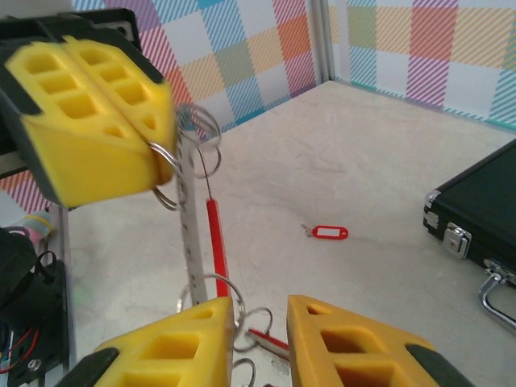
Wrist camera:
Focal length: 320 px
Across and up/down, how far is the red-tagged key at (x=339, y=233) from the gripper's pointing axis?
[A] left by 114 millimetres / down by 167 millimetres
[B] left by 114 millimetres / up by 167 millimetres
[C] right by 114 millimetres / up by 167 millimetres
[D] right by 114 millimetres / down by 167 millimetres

D

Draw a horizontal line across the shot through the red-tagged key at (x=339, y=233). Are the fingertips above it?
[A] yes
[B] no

B

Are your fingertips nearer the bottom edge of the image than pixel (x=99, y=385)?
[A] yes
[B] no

B

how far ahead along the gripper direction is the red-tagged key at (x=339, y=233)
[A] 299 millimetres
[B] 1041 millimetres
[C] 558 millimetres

A

